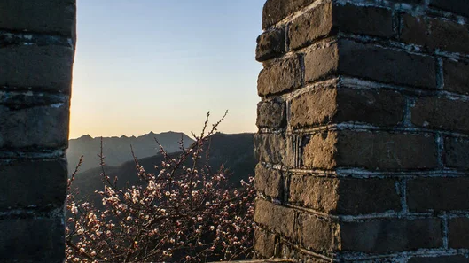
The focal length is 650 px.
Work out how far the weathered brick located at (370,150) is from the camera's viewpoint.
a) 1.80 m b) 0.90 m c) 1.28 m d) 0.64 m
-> a
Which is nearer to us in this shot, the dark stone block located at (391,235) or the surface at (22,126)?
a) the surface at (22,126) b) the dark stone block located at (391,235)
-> a
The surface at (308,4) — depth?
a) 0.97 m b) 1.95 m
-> b
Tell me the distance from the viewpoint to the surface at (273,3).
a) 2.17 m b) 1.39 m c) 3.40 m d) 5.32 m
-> a
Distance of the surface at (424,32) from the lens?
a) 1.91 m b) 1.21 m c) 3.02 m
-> a
